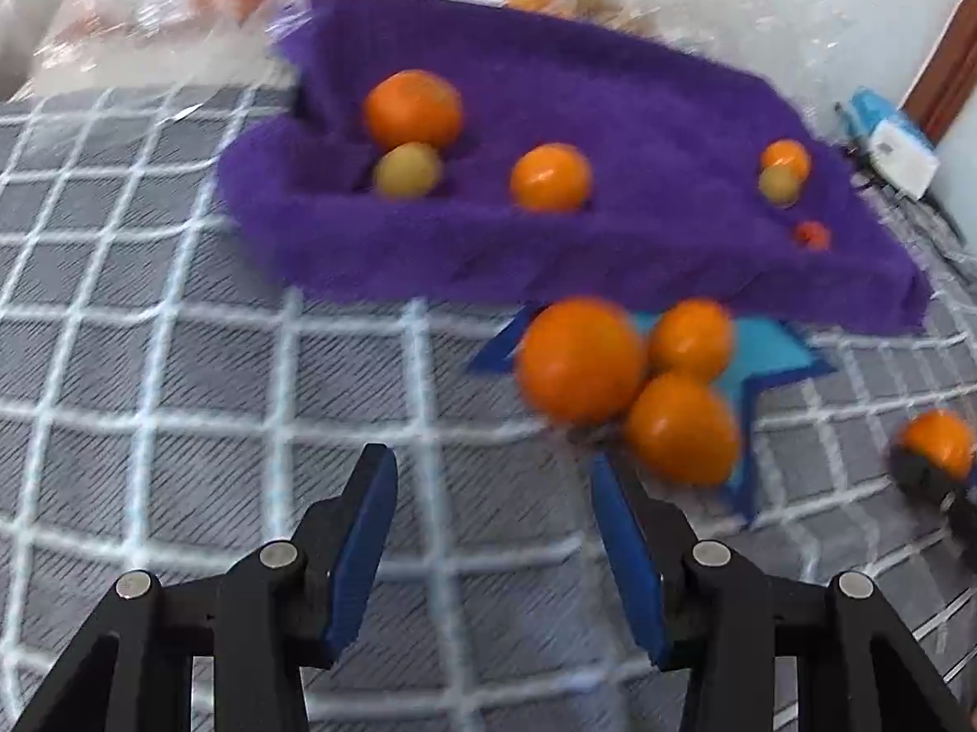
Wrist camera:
Question: If a cursor that belongs on the large orange at (x=582, y=361) sat on the big orange at (x=412, y=107) instead, which way would it be off, left or right?
Answer: Left

Question: If the big orange at (x=412, y=107) were spun around to face directly toward the large orange at (x=582, y=361), which side of the picture would it be facing, left or right?
Answer: Right

